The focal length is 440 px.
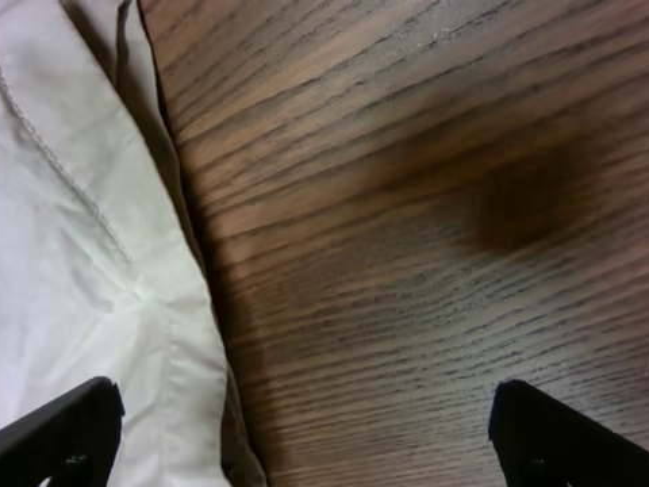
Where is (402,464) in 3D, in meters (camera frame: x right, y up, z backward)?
(0.028, -0.081, -0.161)

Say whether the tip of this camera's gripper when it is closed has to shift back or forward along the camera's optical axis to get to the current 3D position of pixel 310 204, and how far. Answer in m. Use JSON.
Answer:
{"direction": "forward", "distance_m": 0.045}

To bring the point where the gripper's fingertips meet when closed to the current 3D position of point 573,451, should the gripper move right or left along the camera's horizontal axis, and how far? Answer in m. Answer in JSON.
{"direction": "right", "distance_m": 0.043}

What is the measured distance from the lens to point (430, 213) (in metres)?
0.13

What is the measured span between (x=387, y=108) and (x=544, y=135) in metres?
0.04

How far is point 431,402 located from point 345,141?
0.09 metres

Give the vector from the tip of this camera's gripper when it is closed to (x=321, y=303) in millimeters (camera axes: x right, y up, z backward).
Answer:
(3, 14, -55)

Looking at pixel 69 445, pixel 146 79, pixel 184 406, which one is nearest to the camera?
pixel 69 445

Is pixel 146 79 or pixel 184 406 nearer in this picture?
pixel 146 79

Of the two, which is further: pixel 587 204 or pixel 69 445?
pixel 587 204

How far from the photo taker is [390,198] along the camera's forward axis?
0.13m

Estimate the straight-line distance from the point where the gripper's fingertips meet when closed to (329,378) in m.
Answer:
0.07

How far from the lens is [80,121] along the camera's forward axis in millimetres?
145

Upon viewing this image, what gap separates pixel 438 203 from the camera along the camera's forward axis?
130 mm

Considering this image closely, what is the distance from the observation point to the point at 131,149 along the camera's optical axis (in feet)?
0.47

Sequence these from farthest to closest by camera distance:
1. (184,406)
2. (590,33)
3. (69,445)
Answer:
(184,406), (590,33), (69,445)

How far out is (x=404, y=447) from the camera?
0.521ft

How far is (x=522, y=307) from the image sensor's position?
0.13 m

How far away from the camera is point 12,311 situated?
18.3 centimetres

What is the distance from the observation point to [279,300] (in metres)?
0.15

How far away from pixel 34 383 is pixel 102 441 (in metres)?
0.15

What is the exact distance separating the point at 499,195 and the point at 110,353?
157 millimetres

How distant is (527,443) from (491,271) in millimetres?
58

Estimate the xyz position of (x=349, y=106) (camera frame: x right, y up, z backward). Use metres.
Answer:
(0.007, 0.040, -0.128)

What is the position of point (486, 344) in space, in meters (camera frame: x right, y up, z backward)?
(0.050, -0.031, -0.139)

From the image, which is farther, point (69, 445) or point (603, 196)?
point (603, 196)

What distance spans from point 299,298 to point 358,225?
3.4 centimetres
